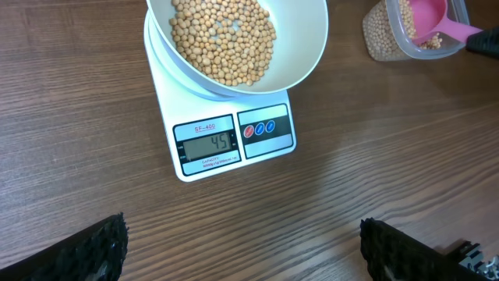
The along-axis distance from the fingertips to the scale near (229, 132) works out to 0.190 m.
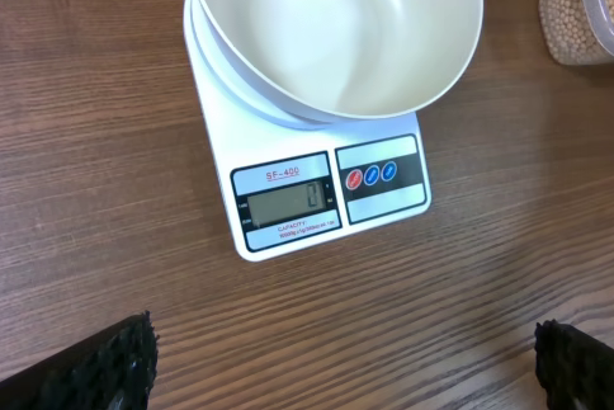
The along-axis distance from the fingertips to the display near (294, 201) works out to 0.177 m.
